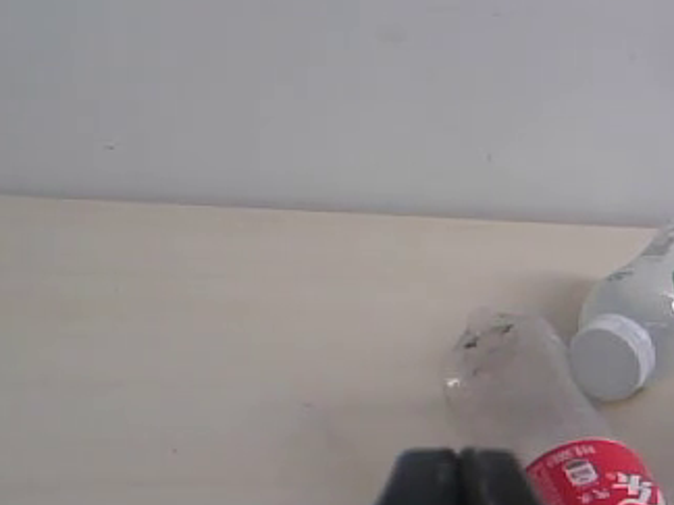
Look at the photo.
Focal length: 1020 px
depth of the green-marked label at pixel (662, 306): 0.516 m
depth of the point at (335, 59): 0.676 m
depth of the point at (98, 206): 0.692 m
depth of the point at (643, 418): 0.516 m
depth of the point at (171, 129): 0.692 m
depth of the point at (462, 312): 0.602 m
